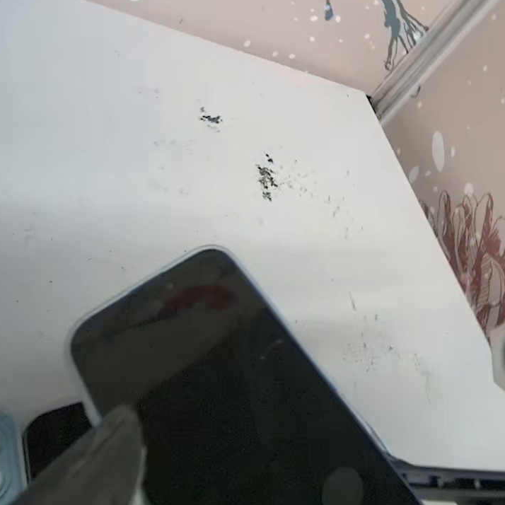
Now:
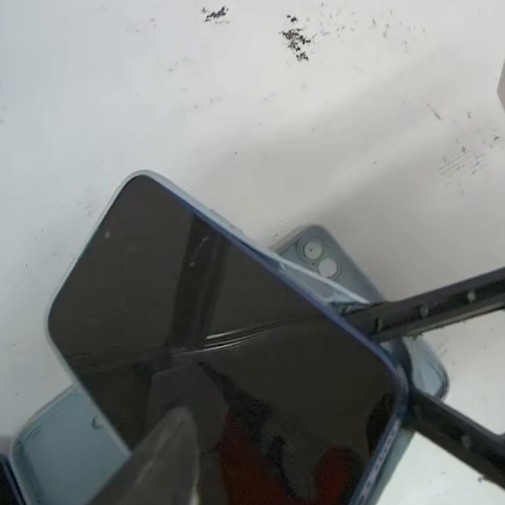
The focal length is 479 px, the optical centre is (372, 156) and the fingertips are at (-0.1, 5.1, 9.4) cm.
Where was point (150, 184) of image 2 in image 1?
[227, 261]
